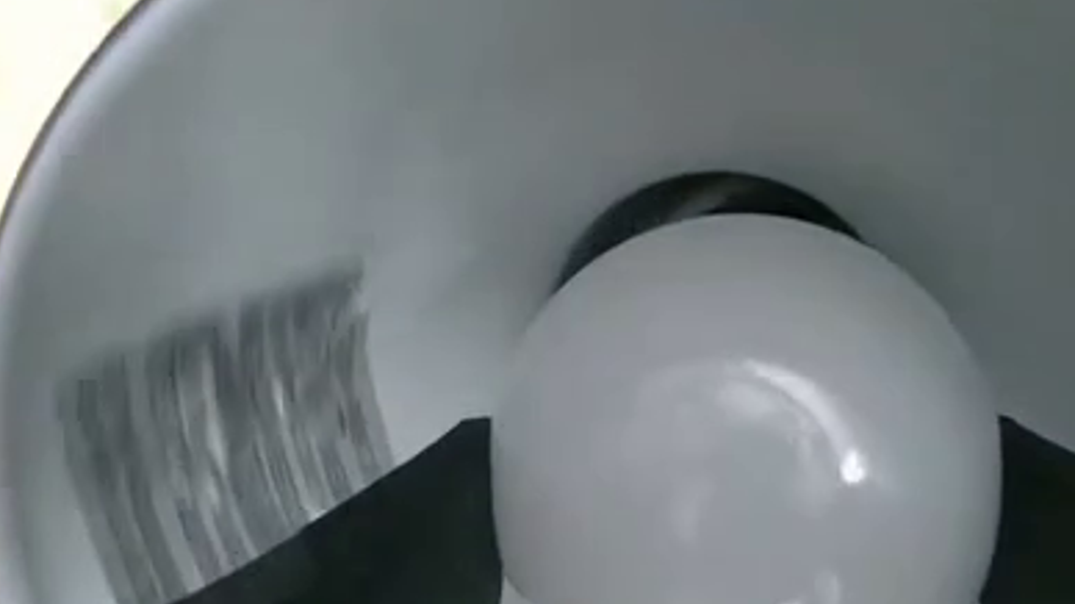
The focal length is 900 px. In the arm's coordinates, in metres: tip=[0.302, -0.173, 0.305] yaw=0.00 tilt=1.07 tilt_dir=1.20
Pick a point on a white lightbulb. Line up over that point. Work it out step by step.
White lightbulb: at (743, 466)
Going straight down, the gripper lands at: (739, 453)
Error right in the image ≈ -0.015 m
Error up in the image ≈ -0.012 m
Image right, in the arm's axes = (cos(yaw), sin(yaw)) = (cos(0.00), sin(0.00)) = (1.000, 0.000)
Image up, in the arm's axes = (-sin(yaw), cos(yaw)) = (0.000, 1.000)
Move = error right × image right + error up × image up = -0.015 × (1.000, 0.000) + (-0.012) × (0.000, 1.000) = (-0.015, -0.012) m
Target = tip + move = (0.302, -0.173) + (-0.015, -0.012) = (0.287, -0.185) m
Distance to move = √((-0.015)² + (-0.012)²) = 0.019 m
Lined up before the move (within 0.02 m)? 0.019 < 0.02, so yes
